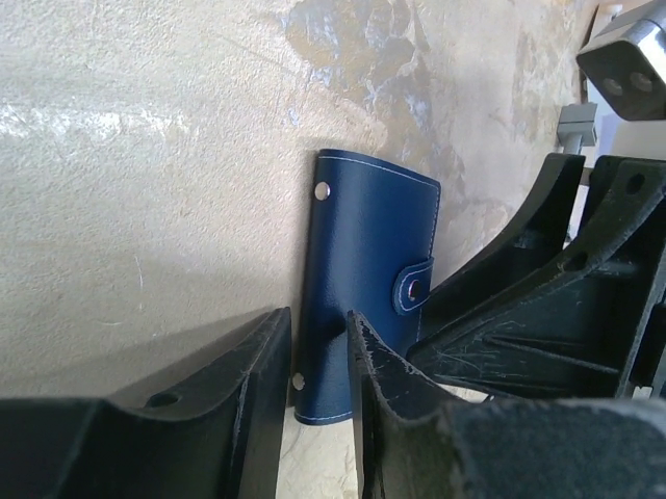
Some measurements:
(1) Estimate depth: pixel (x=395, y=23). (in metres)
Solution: 0.180 m
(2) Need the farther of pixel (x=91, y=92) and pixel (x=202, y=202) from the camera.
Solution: Pixel (x=202, y=202)
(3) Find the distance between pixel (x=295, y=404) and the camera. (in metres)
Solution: 0.158 m
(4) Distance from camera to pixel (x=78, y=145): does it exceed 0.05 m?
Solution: Yes
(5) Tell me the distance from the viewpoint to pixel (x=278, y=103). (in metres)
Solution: 0.137 m
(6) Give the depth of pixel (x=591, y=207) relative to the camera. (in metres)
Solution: 0.180 m
